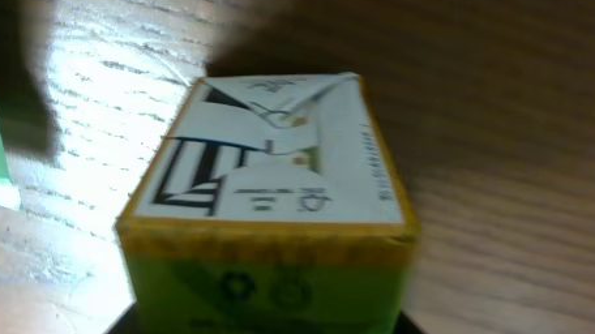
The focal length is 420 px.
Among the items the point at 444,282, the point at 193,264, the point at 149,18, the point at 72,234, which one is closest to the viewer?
the point at 193,264

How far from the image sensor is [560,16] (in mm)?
101

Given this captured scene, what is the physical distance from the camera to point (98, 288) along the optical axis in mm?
132

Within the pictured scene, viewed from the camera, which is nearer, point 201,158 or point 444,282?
point 201,158

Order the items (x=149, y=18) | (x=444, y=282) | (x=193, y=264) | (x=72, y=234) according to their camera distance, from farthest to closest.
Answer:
(x=444, y=282)
(x=72, y=234)
(x=149, y=18)
(x=193, y=264)

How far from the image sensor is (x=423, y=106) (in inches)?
4.29

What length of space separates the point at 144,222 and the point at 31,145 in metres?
0.074

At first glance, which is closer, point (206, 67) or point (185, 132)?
point (185, 132)

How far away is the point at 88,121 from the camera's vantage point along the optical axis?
0.103 metres

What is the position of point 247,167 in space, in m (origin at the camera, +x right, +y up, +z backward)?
(-0.008, 0.000, -0.064)

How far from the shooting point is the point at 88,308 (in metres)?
0.137

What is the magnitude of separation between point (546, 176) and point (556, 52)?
0.035 meters

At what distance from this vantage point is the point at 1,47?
91 mm

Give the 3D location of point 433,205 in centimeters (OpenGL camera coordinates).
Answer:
(3.8, -1.1, -12.5)

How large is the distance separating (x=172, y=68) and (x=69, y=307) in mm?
93

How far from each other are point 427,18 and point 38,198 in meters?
0.113

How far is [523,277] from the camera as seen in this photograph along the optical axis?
0.143 meters

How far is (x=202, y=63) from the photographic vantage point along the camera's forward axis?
0.098 meters

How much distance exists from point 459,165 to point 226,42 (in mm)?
70

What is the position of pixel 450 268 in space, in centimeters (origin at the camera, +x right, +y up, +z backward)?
(4.7, -3.1, -13.8)

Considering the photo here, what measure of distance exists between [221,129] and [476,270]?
0.102 m

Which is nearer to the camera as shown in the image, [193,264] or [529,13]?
[193,264]

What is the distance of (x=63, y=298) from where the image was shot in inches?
5.25
